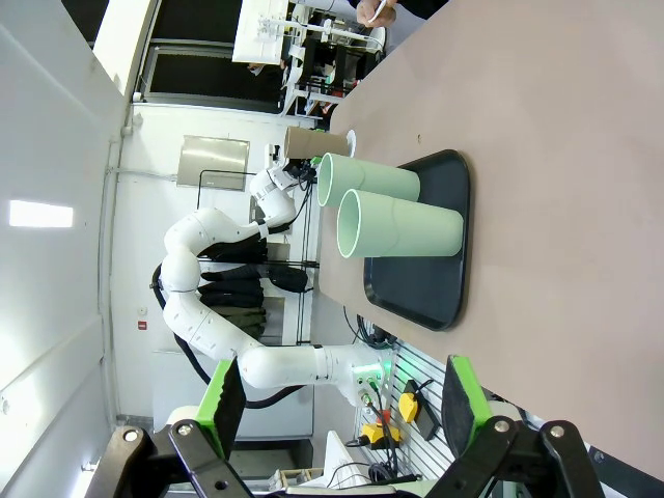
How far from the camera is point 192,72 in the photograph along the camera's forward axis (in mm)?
4010

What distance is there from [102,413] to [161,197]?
253.0cm

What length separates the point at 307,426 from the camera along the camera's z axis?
15.308ft

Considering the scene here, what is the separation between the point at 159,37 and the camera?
375.0cm

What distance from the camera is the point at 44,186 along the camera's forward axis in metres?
2.125

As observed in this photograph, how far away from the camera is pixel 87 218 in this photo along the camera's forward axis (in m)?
3.038

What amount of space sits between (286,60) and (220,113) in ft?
4.430

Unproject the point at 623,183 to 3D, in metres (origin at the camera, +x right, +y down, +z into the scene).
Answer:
(0.256, -0.070, 0.259)

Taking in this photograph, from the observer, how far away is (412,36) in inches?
25.31

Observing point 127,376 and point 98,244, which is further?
point 127,376

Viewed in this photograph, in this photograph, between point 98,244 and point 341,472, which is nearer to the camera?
point 341,472

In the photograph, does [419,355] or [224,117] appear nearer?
[419,355]

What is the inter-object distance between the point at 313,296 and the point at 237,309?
957 millimetres

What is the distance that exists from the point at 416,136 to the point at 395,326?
1.131 feet

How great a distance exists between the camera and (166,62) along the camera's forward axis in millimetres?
3889

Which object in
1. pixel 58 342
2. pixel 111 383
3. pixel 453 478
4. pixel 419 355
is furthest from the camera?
pixel 111 383

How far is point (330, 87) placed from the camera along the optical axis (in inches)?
118.58

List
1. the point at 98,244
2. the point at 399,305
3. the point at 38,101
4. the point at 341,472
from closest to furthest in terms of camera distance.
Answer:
the point at 399,305 → the point at 341,472 → the point at 38,101 → the point at 98,244

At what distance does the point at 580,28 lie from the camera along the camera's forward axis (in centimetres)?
27.8

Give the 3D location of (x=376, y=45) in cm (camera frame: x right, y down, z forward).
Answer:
(36.4, -184.9, 283.0)

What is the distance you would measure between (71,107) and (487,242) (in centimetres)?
322.9

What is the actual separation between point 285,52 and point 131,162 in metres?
2.173

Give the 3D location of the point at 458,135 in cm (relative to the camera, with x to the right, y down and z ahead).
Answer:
(18.3, -18.7, 51.3)
